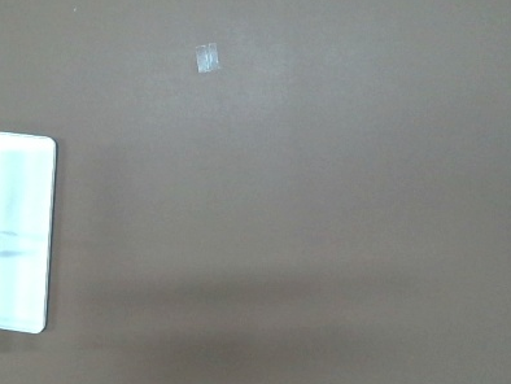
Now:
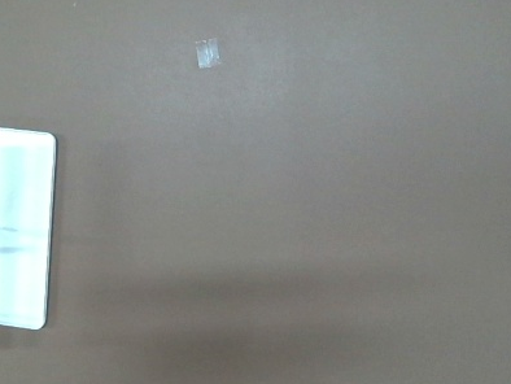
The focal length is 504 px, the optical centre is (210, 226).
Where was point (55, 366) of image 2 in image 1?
[54, 370]
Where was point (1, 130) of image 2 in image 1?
[2, 134]
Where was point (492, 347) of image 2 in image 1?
[491, 350]
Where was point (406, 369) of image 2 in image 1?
[406, 372]
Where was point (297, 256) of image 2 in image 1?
[297, 259]
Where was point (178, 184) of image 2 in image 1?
[177, 188]
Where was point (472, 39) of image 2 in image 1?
[470, 44]
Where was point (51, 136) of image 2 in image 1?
[51, 141]
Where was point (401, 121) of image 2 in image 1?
[400, 125]
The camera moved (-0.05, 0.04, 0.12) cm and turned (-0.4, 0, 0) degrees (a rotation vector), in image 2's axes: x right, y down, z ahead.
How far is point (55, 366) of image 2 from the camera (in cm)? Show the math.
Same point in image 1: (54, 370)
Lens distortion: small
Without the rotation = (54, 370) rotated by (0.4, 0, 0) degrees = (54, 366)
Shift in x = 54 - 55 = -1 px, too small to triangulate
Estimated depth ~ 62.9 cm
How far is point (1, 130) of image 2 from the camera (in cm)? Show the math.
Same point in image 1: (2, 134)
Lens distortion: small
Without the rotation = (2, 134) rotated by (0.4, 0, 0) degrees = (2, 130)
Shift in x = 2 - 1 = 1 px, too small to triangulate
Estimated depth ~ 59.1 cm
